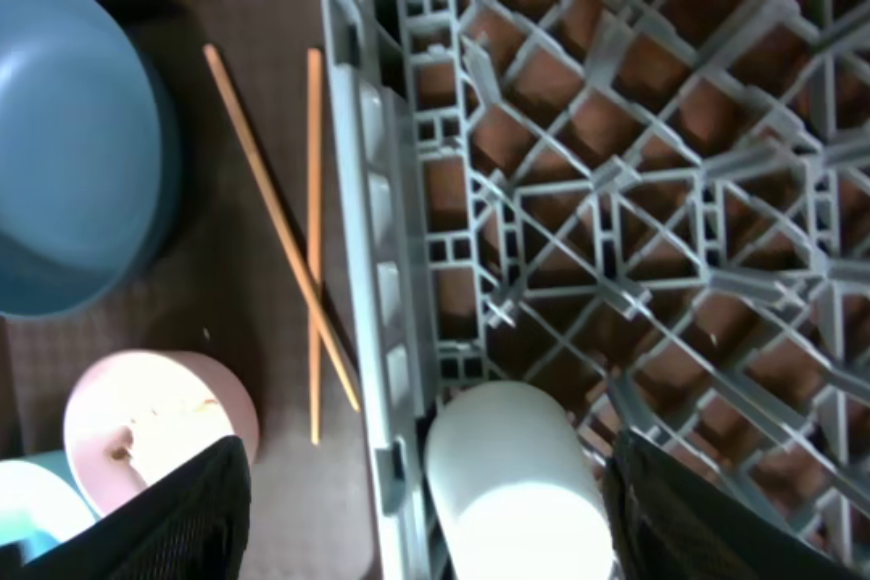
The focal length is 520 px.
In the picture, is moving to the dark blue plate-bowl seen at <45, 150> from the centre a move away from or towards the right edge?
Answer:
Away from
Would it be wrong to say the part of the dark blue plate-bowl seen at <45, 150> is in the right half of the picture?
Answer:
Yes
